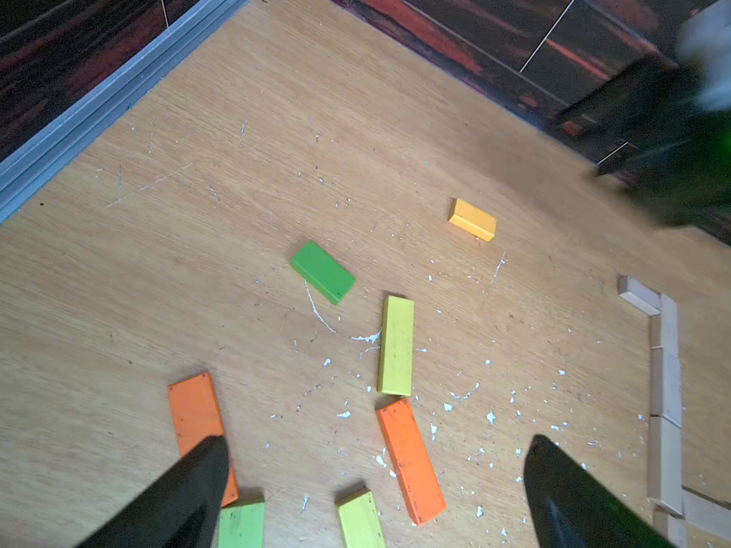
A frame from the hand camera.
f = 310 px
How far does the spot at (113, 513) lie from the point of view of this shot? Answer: 20.7 centimetres, roughly.
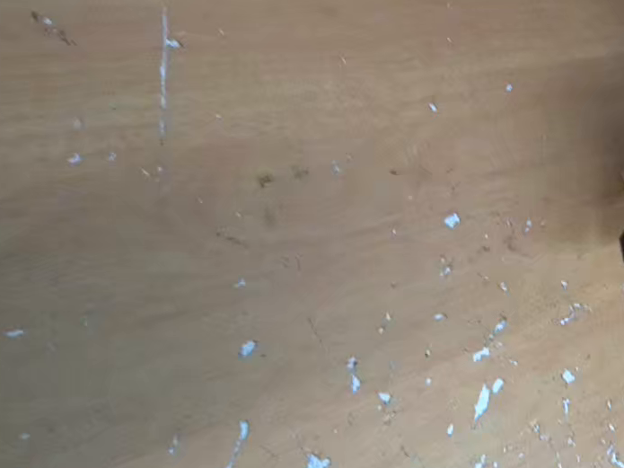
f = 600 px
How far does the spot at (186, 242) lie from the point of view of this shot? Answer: 27.6 centimetres, roughly.
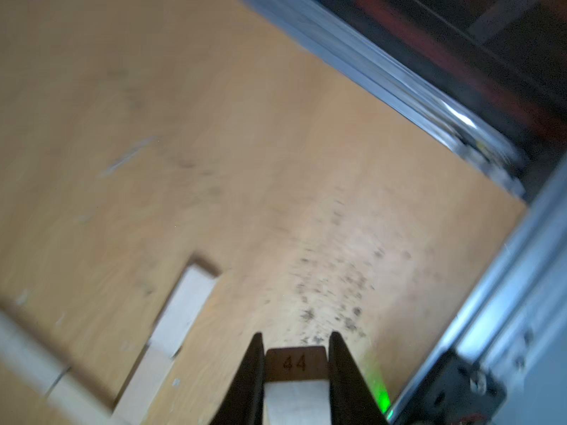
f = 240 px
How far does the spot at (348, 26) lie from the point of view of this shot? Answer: 21.8 centimetres, roughly.
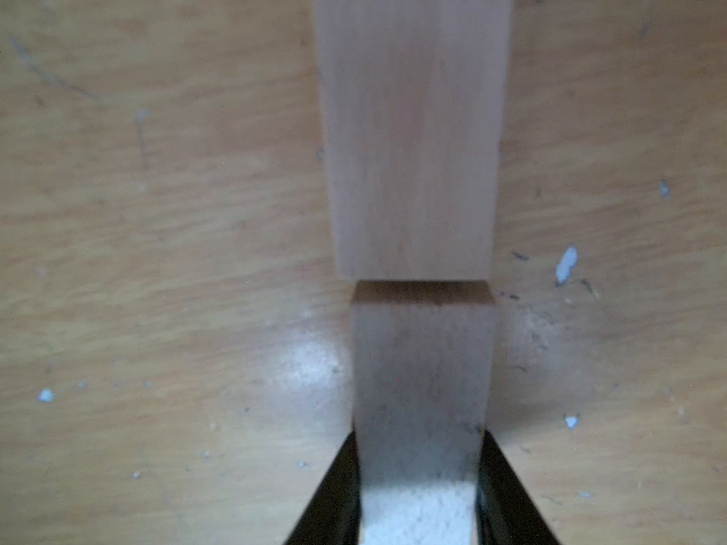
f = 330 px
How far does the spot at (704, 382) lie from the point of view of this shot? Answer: 7.8 centimetres, roughly.
